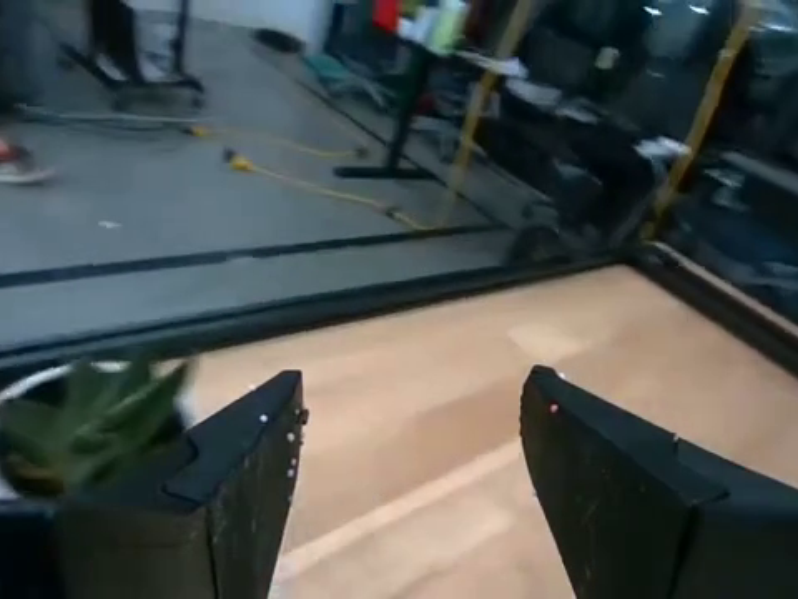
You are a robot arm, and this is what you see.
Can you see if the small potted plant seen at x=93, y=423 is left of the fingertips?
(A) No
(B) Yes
(B) Yes

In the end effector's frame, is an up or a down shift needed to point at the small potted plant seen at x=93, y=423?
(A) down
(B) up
(A) down

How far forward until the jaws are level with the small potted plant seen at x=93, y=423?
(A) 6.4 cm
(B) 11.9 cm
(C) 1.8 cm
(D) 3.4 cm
(A) 6.4 cm

